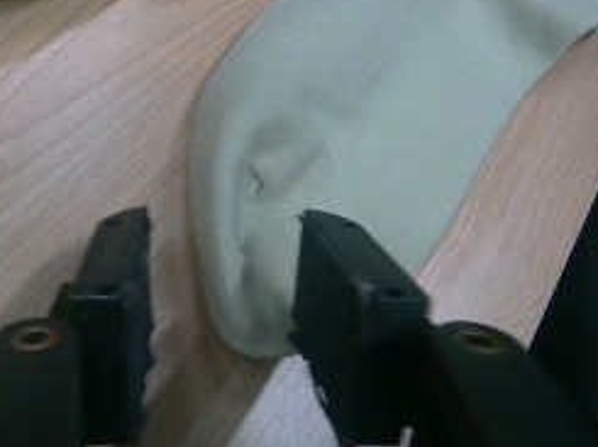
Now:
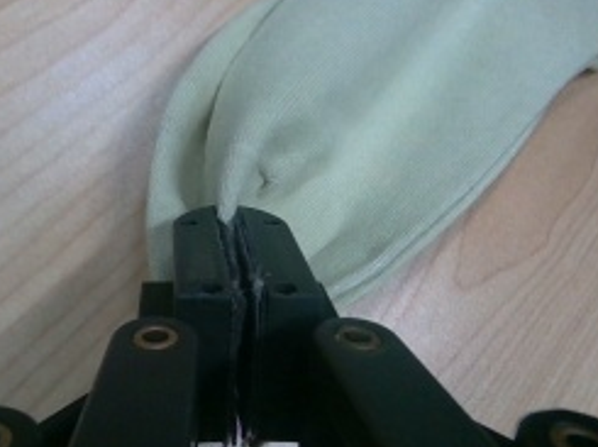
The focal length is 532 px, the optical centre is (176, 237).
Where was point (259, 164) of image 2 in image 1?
moved
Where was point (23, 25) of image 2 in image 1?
out of view
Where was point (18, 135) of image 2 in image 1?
out of view
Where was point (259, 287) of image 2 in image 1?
on the gripper
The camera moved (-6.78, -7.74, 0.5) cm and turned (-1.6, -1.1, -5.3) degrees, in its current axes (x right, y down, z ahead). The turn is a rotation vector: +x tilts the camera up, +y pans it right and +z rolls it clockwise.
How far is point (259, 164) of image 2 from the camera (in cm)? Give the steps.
Match in image 1: it moved, so can't triangulate
Depth: about 11.0 cm
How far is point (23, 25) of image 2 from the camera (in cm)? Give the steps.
Match in image 1: out of view, so can't triangulate
Depth: about 12.8 cm
